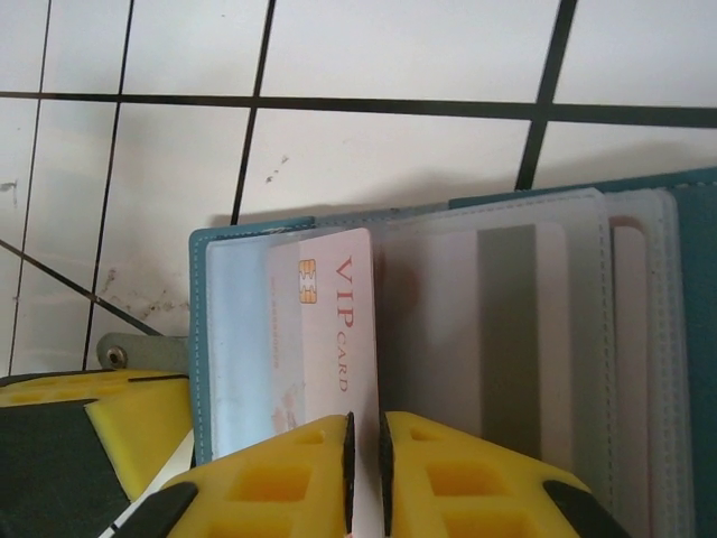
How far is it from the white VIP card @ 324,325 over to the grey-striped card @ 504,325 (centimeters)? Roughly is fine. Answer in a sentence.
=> The actual distance between the white VIP card @ 324,325 and the grey-striped card @ 504,325 is close to 4 cm.
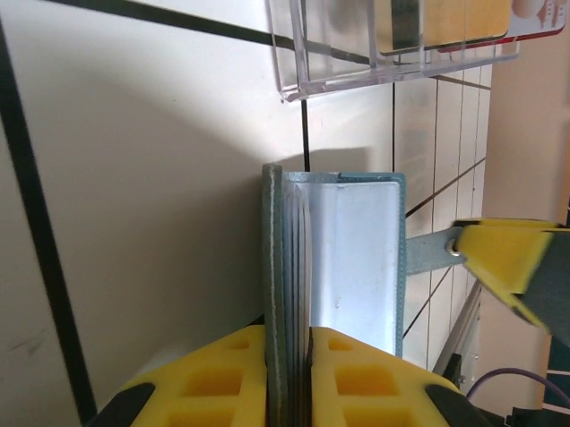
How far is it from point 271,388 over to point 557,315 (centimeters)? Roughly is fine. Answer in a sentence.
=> The actual distance between point 271,388 and point 557,315 is close to 17 cm.
